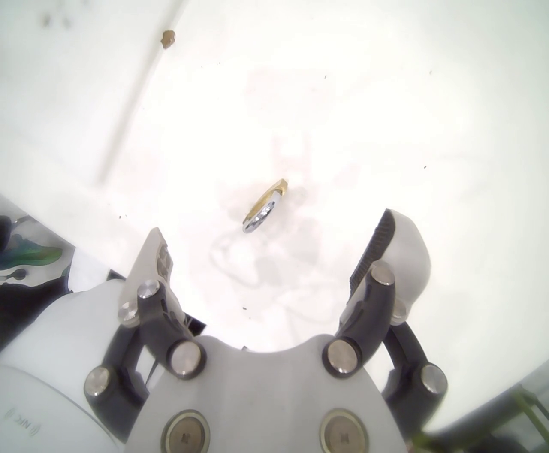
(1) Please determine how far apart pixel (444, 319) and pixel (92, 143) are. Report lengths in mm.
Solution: 408
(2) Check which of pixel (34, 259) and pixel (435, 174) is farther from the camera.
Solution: pixel (34, 259)
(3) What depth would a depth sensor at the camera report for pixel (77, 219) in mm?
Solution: 225
